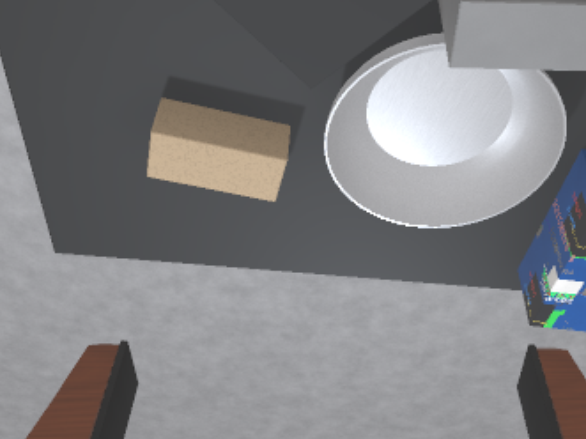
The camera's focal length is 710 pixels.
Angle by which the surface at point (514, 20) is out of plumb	90 deg
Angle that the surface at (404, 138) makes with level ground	0 deg
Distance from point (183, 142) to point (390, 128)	0.15 m
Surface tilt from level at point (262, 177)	0 deg
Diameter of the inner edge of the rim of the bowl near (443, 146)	0.16 m
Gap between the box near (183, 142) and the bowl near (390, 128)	0.03 m
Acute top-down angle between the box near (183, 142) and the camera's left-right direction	13 deg
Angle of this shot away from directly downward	47 deg
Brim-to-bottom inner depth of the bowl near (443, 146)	0.04 m
